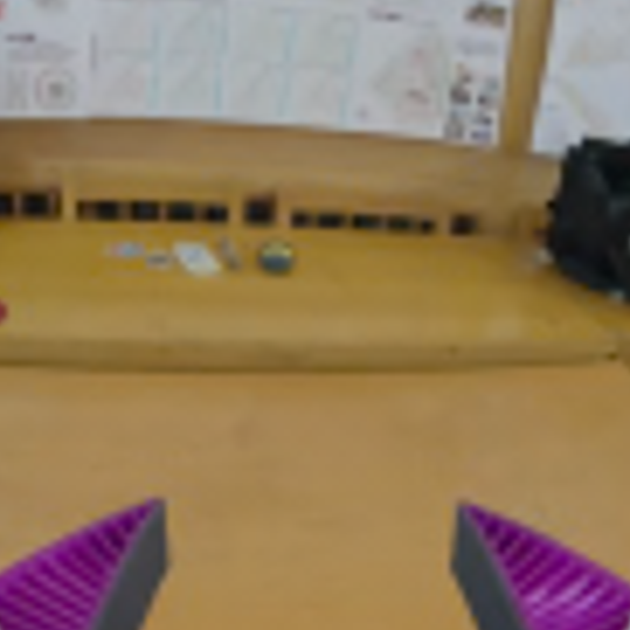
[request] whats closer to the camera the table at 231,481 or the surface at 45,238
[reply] The table at 231,481.
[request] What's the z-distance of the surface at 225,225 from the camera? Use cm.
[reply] 116.3 centimetres.
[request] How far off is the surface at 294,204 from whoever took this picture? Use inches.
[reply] 47.0 inches.
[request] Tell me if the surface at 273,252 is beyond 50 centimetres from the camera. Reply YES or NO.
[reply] YES.
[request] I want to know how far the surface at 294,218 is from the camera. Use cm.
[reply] 121.1 centimetres.
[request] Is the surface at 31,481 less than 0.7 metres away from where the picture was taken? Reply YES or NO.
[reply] YES.
